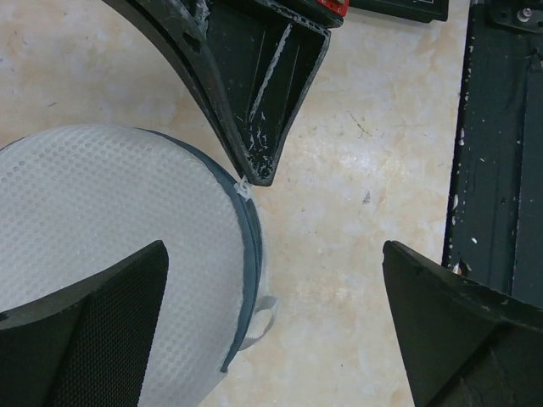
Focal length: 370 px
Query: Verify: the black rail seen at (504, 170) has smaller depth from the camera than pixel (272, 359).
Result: No
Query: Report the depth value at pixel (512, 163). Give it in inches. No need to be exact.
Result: Approximately 14 in
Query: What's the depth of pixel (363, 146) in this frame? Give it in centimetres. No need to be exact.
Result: Approximately 34 cm
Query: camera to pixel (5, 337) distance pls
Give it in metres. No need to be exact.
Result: Approximately 0.06 m
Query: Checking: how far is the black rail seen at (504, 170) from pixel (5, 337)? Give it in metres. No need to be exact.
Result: Approximately 0.40 m
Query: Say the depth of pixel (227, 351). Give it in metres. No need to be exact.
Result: Approximately 0.19 m
